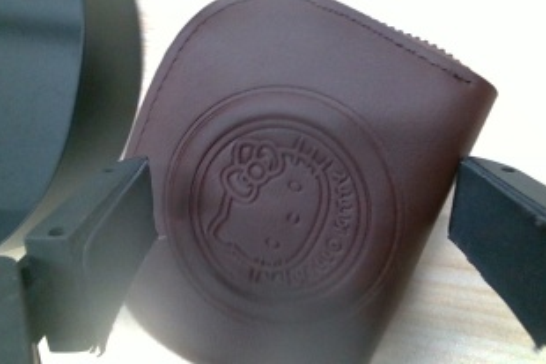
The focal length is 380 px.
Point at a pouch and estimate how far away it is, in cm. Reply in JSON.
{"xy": [291, 197], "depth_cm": 9.8}
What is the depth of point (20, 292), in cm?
5.6
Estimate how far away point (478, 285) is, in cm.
11.5
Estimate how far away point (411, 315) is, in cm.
12.0
